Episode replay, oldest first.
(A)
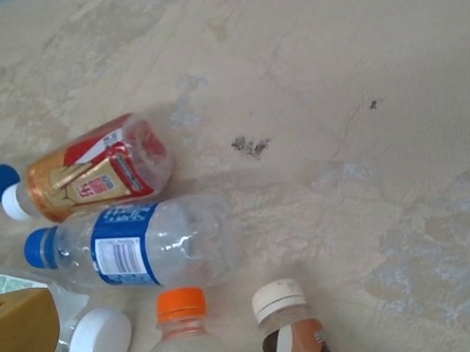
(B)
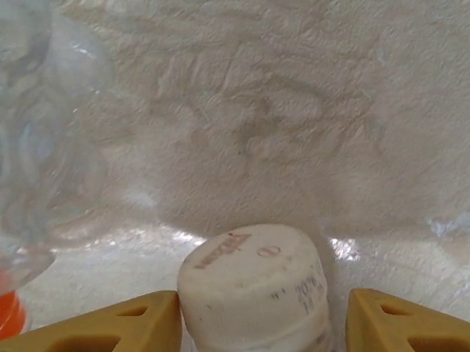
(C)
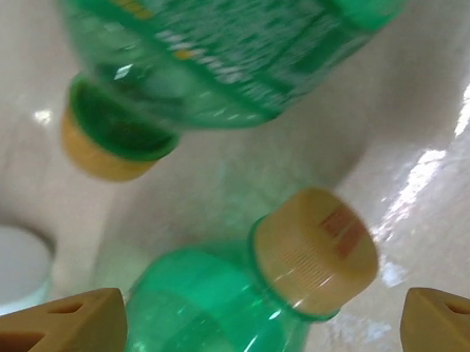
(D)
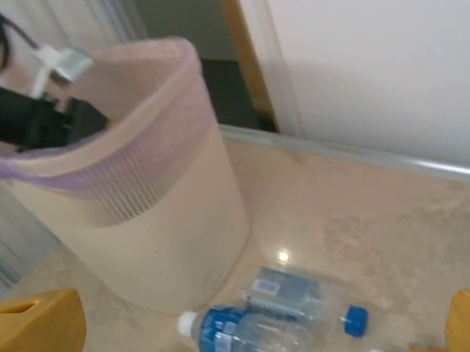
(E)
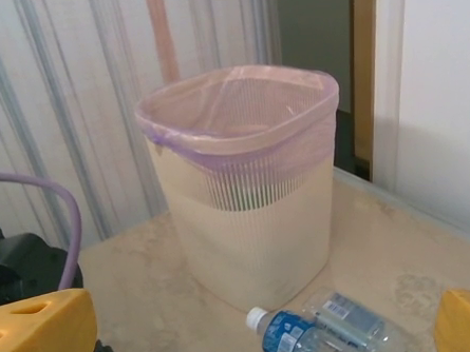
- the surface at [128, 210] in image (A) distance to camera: 282 mm
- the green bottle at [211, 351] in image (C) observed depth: 113 mm
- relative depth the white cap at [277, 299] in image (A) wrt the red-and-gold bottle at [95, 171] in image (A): -54 mm
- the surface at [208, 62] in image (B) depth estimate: 91 mm
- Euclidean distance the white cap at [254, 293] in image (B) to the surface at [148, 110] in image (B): 48 mm
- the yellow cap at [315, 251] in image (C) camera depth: 97 mm
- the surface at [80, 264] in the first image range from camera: 285 mm
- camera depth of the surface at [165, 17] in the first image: 427 mm
